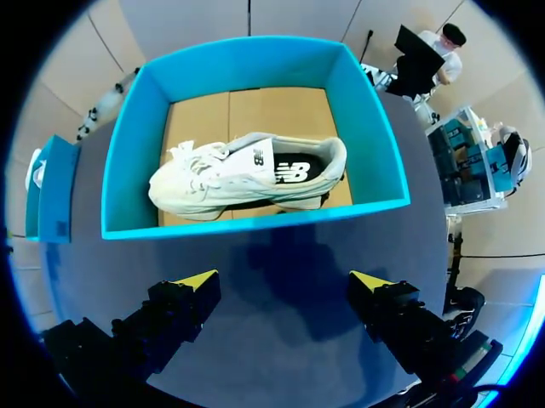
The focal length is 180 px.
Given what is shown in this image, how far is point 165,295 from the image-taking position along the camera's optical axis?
65 millimetres

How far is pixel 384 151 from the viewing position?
20.1 cm

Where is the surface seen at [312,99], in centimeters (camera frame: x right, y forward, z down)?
(6.1, 32.8, -23.5)

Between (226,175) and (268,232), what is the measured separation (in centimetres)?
12.8

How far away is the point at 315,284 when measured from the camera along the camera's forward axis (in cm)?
28.7

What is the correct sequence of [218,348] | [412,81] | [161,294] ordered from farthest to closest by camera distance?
1. [412,81]
2. [218,348]
3. [161,294]

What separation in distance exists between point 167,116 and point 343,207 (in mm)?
387

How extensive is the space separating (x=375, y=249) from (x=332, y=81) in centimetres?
34.8

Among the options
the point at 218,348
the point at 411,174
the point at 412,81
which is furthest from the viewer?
the point at 412,81

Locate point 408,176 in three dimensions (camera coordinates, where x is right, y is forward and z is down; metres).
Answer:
(0.288, 0.341, -0.076)

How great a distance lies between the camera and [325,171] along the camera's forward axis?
0.20 meters

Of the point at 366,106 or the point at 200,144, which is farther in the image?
the point at 200,144

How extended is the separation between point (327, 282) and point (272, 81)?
406mm

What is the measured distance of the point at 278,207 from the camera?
29.2 centimetres

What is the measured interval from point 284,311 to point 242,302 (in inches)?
2.95

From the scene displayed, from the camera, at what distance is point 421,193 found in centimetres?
34.0

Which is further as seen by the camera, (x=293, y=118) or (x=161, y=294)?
(x=293, y=118)

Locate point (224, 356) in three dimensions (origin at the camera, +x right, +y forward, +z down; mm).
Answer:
(-117, 247, 289)

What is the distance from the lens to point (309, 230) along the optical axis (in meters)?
0.30

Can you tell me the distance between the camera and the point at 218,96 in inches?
12.02

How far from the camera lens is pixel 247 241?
284mm

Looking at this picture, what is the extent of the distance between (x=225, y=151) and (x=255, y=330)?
0.29m

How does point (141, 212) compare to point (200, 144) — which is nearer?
point (141, 212)
